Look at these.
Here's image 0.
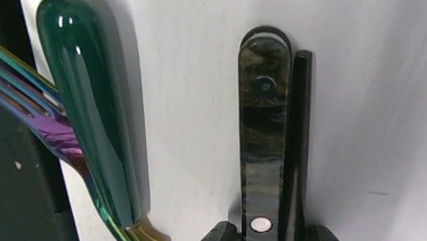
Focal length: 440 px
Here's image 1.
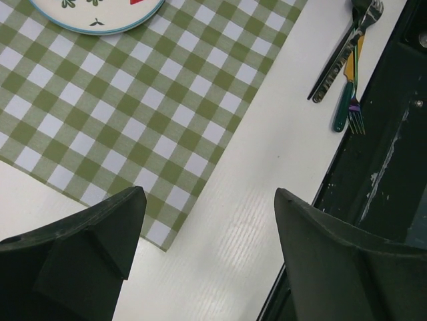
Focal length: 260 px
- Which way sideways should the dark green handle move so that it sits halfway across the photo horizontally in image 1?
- left
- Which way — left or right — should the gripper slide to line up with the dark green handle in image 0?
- left
